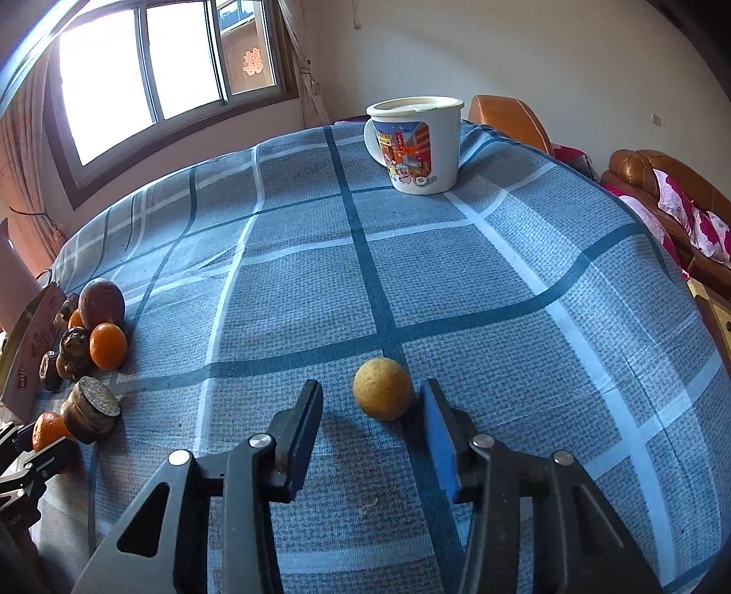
Q1. Judging by true size rather than image size, which is smaller: the small yellow-brown fruit near (382, 384) or the printed white mug?
a: the printed white mug
b: the small yellow-brown fruit
A1. b

Q2. Pick the printed white mug as your reference: is the blue checked cloth near (270, 267) to the left or to the right in the frame?
a: left
b: right
A2. a

Q3. From the camera's view, does the small yellow-brown fruit near (382, 384) sit to the right or to the left of the blue checked cloth near (270, 267)?
a: right
b: left
A3. a

Q4. What depth direction, closer to the camera or farther from it, takes the blue checked cloth near (270, 267) to the small yellow-brown fruit near (382, 384)?
a: closer
b: farther
A4. a

Q5. If a person carried the small yellow-brown fruit near (382, 384) to the printed white mug, would they be moving it farther from the camera or closer to the camera?
a: closer
b: farther
A5. b

